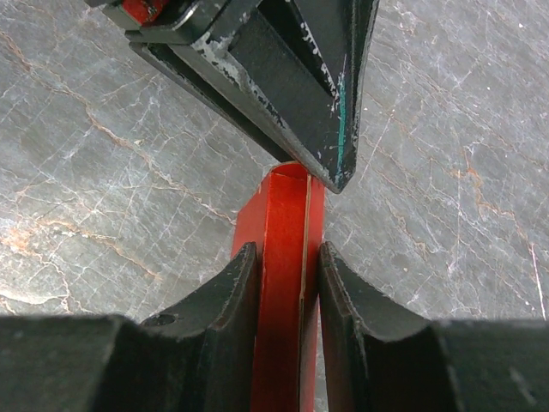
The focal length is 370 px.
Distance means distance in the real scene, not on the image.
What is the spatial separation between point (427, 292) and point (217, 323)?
22.0cm

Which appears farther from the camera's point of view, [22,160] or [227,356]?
[22,160]

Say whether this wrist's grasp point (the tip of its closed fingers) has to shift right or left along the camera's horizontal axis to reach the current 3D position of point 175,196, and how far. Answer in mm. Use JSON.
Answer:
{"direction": "left", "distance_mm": 62}

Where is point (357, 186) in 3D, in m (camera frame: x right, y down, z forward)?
(0.058, -0.013, 0.254)

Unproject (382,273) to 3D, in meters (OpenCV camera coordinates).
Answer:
(0.073, 0.045, 0.245)

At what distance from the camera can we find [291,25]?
0.10 meters

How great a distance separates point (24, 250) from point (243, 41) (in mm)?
165

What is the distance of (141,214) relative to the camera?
209 millimetres

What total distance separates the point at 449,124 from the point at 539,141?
104 mm

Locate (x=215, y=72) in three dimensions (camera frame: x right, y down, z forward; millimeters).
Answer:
(-13, -30, 85)

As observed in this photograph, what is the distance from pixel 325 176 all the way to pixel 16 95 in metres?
0.18

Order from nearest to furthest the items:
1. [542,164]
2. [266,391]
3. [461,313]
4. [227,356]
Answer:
[227,356] → [266,391] → [461,313] → [542,164]

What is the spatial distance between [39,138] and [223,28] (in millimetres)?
167

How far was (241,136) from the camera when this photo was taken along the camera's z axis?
0.24 m

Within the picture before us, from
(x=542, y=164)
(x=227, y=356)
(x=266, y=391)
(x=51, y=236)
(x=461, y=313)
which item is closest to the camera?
(x=227, y=356)

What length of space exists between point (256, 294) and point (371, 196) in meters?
0.15

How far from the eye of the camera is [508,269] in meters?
0.28

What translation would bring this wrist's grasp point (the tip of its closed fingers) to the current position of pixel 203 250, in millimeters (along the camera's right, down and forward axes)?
(-46, 8, 65)

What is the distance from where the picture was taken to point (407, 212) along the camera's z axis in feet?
0.86

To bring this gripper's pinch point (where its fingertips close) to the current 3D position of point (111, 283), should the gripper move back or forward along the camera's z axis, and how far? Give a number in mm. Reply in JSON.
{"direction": "forward", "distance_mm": 47}

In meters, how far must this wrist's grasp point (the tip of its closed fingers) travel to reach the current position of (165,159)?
0.11

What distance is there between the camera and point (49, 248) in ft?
0.63

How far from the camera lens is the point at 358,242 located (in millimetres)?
245

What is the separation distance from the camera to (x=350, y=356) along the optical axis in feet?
0.20

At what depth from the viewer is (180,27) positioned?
0.08m

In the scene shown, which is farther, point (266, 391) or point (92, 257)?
point (92, 257)
